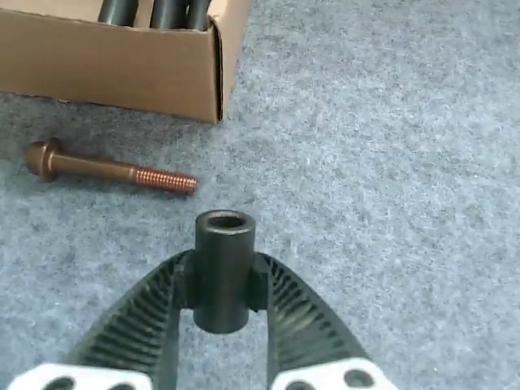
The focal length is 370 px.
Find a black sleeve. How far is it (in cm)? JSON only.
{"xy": [223, 268], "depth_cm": 11.0}
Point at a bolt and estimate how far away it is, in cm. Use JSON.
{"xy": [110, 170], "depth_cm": 16.3}
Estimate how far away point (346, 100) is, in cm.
19.6
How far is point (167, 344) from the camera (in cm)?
8.6
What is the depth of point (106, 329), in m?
0.086
